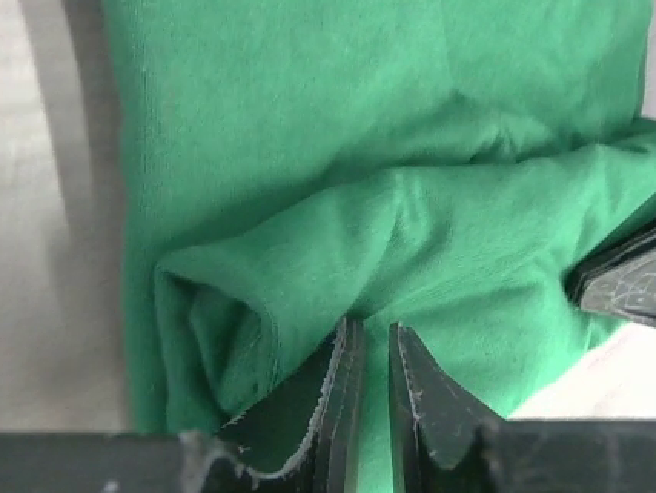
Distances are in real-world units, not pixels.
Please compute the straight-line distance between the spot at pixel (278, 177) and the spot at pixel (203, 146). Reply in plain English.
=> Roughly 0.022 m in a straight line.
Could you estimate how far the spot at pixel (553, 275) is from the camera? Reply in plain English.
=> The depth is 0.208 m.
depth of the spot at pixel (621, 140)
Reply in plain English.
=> The camera is 0.237 m from the spot at pixel (621, 140).
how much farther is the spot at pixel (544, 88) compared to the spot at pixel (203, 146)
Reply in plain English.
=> Roughly 0.080 m farther from the camera.
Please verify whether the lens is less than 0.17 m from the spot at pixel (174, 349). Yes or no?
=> yes
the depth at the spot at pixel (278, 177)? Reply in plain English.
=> Around 0.143 m.
